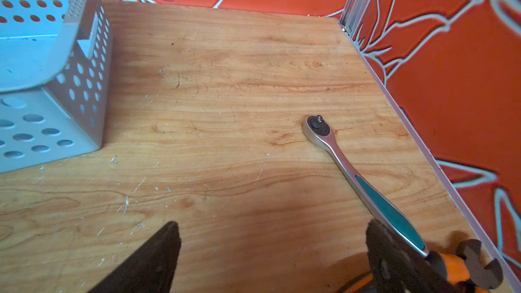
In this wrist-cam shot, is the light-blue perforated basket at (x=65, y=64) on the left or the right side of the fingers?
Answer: left
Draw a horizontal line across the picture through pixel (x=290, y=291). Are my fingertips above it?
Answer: yes
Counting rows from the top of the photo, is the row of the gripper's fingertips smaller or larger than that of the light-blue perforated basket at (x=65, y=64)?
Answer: larger
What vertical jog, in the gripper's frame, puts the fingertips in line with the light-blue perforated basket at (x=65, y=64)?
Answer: up by 2.4in
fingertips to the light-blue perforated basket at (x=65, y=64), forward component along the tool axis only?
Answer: 2.7in
